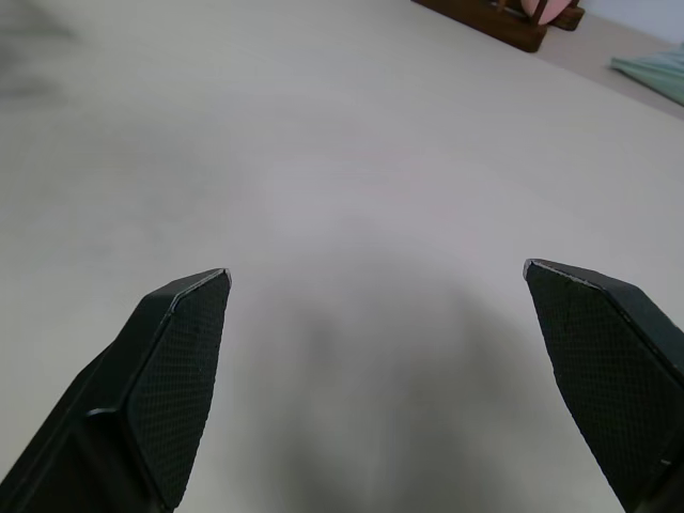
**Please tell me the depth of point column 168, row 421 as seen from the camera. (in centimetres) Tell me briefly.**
Point column 168, row 421 sits 6.6 cm from the camera.

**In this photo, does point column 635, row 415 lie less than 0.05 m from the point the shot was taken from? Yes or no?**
No.

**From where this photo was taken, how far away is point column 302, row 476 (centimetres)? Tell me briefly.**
The depth of point column 302, row 476 is 12.0 cm.

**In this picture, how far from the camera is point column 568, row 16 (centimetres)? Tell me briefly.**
Point column 568, row 16 sits 47.4 cm from the camera.

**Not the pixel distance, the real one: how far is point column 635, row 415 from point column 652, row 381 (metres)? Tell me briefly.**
The Euclidean distance from point column 635, row 415 to point column 652, row 381 measures 0.007 m.

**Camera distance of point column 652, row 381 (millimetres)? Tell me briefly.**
Measured from the camera, point column 652, row 381 is 61 mm away.

